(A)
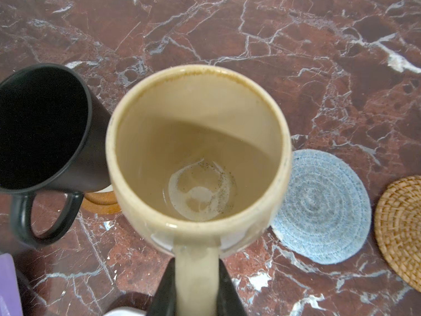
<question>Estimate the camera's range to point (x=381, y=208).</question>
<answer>Looks like 20.9 cm.</answer>
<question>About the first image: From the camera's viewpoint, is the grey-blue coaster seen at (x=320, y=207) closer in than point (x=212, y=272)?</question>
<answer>No</answer>
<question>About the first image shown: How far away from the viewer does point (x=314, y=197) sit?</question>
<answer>It's 20.9 cm away.</answer>
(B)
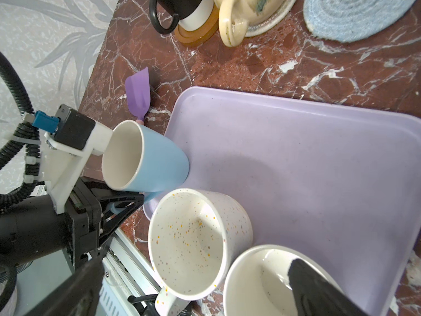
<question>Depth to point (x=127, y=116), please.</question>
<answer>Maybe 40.9 cm.</answer>
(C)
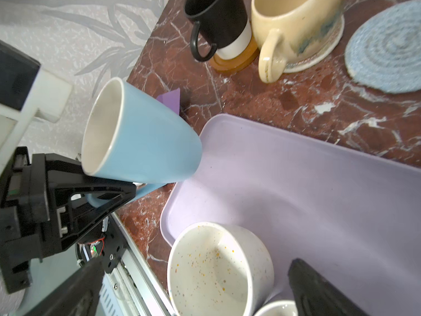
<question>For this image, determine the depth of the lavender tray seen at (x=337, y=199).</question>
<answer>Approximately 22.1 cm.</answer>
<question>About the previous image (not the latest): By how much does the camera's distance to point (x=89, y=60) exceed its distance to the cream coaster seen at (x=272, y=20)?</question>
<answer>My estimate is 30.0 cm.</answer>
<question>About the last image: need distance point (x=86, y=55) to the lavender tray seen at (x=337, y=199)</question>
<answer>About 68.2 cm, straight-line.</answer>
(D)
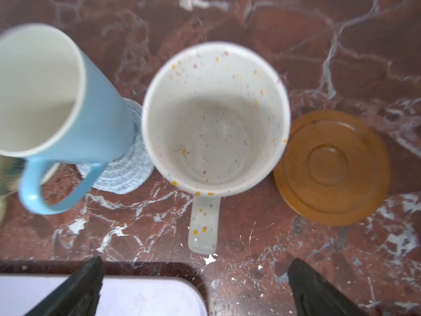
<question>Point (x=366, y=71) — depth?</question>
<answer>Maybe 22.4 cm.</answer>
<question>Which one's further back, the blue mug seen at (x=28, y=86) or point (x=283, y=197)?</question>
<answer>Point (x=283, y=197), it's more distant.</answer>
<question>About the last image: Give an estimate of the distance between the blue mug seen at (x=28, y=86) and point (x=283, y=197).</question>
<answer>24.4 cm</answer>
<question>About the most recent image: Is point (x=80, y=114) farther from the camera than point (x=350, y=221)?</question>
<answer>No</answer>
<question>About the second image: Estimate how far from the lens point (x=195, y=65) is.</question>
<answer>33.8 cm, roughly.</answer>
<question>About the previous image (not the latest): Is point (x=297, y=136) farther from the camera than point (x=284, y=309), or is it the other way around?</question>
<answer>Point (x=297, y=136) is further away.</answer>
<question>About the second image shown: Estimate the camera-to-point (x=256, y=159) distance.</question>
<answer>It's about 25.2 cm away.</answer>
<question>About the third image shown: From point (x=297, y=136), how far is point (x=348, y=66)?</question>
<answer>About 10.3 cm apart.</answer>
